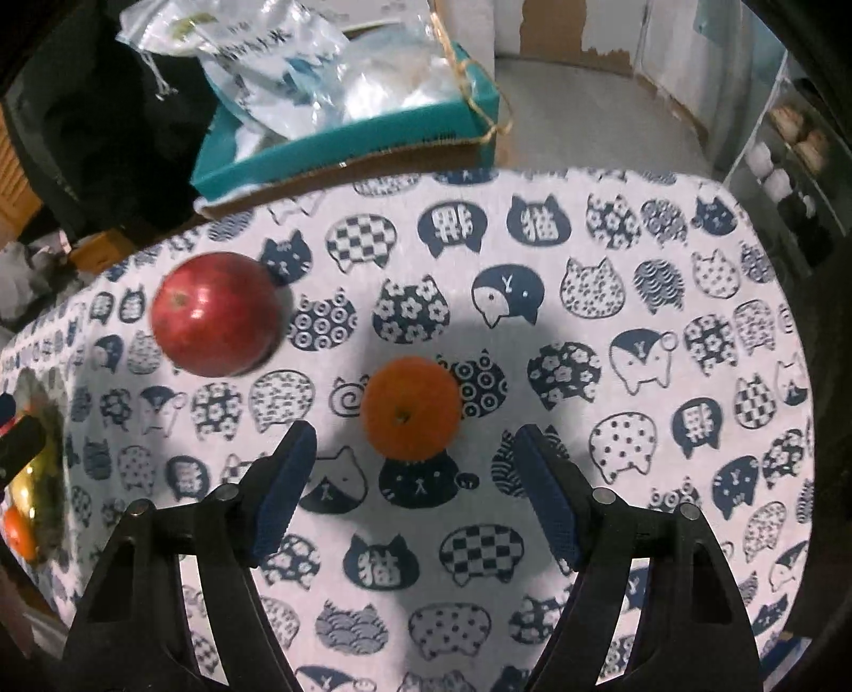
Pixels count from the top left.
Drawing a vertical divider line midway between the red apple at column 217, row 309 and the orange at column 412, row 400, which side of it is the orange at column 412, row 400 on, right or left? right
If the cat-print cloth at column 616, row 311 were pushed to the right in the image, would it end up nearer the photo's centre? no
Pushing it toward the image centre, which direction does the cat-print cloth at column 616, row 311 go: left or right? left
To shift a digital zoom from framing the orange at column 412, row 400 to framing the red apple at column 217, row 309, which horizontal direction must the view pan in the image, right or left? left
